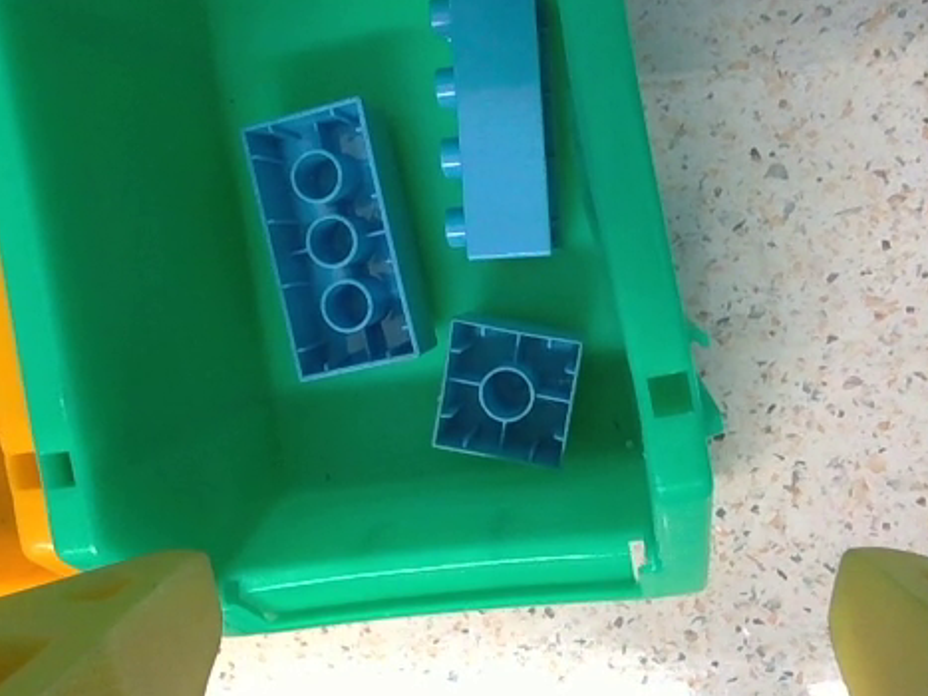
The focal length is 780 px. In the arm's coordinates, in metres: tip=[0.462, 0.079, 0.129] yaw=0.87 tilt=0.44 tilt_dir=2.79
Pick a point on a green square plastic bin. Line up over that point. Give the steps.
Green square plastic bin: at (648, 211)
Spot straight below the gripper: (588, 411)
Error right in the image ≈ 0.015 m
Error up in the image ≈ 0.047 m
Image right, in the arm's axes = (cos(yaw), sin(yaw)) = (cos(0.87), sin(0.87)) = (0.645, 0.764)
Image up, in the arm's axes = (-sin(yaw), cos(yaw)) = (-0.764, 0.645)
Move = error right * image right + error up * image up = 0.015 * (0.645, 0.764) + 0.047 * (-0.764, 0.645) = (-0.026, 0.042) m
New position = tip + move = (0.462, 0.079) + (-0.026, 0.042) = (0.436, 0.121) m
Distance to move = sqrt((-0.026)^2 + 0.042^2) = 0.049 m
Lined up before moving (within 0.02 m)? 0.049 >= 0.02, so no
